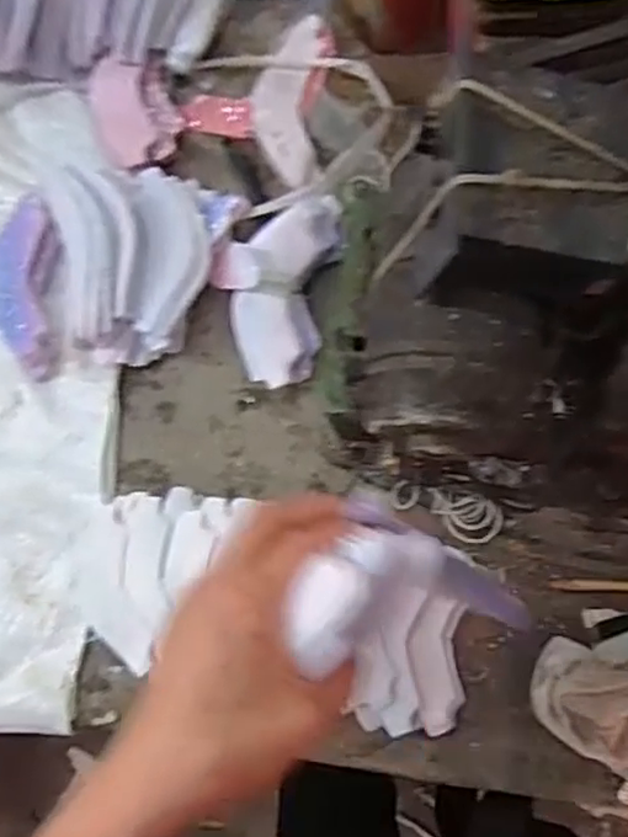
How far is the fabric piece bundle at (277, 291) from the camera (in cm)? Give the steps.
Edge pixels: (303, 194), (268, 390)
Real span ≈ 13.5 cm
Span in pixels = √((303 − 268)² + (390 − 194)²) = 199 px
Focal length ≈ 780 px
Distance from the camera = focal length × real span / span in pixels = 780 × 13.5 / 199 = 52.9 cm
